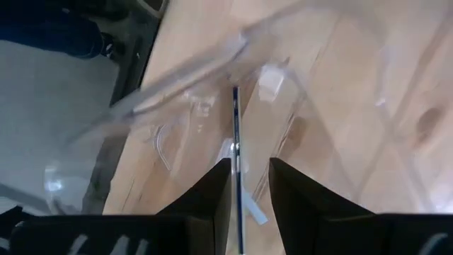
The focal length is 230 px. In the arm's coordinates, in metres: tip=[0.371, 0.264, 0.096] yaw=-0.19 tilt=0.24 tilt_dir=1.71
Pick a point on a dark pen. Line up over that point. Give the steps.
Dark pen: pixel (235, 134)
Where the gripper would land: (251, 133)
Offset right in the image ≈ -0.014 m
Offset up in the image ≈ -0.002 m
Image right, in the arm's axes = (cos(yaw), sin(yaw)) = (cos(-0.19), sin(-0.19)) = (0.982, -0.189)
Image up, in the arm's axes = (-sin(yaw), cos(yaw)) = (0.189, 0.982)
Move = offset right × image right + offset up × image up = -0.014 × (0.982, -0.189) + (-0.002) × (0.189, 0.982) = (-0.014, 0.001) m
New position = tip + move = (0.371, 0.264) + (-0.014, 0.001) = (0.357, 0.265) m
Length of the move = √((-0.014)² + 0.001²) = 0.014 m
Lined up to begin with (within 0.02 m)? 0.014 < 0.02, so yes
